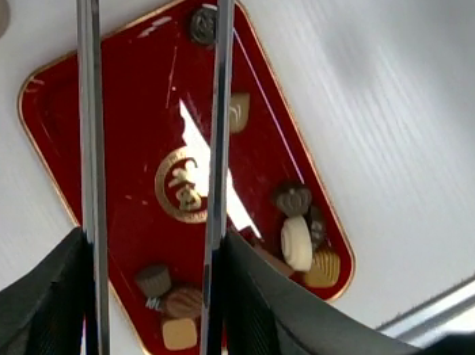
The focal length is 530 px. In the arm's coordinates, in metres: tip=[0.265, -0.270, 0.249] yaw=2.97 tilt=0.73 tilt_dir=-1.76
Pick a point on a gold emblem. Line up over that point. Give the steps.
Gold emblem: at (178, 194)
Going straight down, the gripper lands at: (151, 154)
Error right in the picture ~ 0.019 m
Error up in the picture ~ -0.029 m
Picture right, in the arm's axes = (cos(yaw), sin(yaw)) = (cos(2.97), sin(2.97)) = (-0.985, 0.171)
Picture up, in the arm's axes = (-sin(yaw), cos(yaw)) = (-0.171, -0.985)
Move = error right * picture right + error up * picture up = 0.019 * (-0.985, 0.171) + (-0.029) * (-0.171, -0.985) = (-0.014, 0.032) m
Goal = tip + move = (0.265, -0.270) + (-0.014, 0.032) = (0.251, -0.238) m
Length of the move = sqrt((-0.014)**2 + 0.032**2) = 0.035 m
Lined up already (within 0.02 m)? 0.035 >= 0.02, so no
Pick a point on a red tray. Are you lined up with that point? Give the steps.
Red tray: at (156, 71)
Going straight down, the gripper lands at: (151, 154)
Error right in the picture ~ 0.004 m
Error up in the picture ~ 0.059 m
Picture right, in the arm's axes = (cos(yaw), sin(yaw)) = (cos(2.97), sin(2.97)) = (-0.985, 0.171)
Picture up, in the arm's axes = (-sin(yaw), cos(yaw)) = (-0.171, -0.985)
Move = error right * picture right + error up * picture up = 0.004 * (-0.985, 0.171) + 0.059 * (-0.171, -0.985) = (-0.014, -0.057) m
Goal = tip + move = (0.265, -0.270) + (-0.014, -0.057) = (0.251, -0.327) m
Length of the move = sqrt((-0.014)**2 + (-0.057)**2) = 0.059 m
Lined up (within 0.02 m)? 0.059 >= 0.02, so no
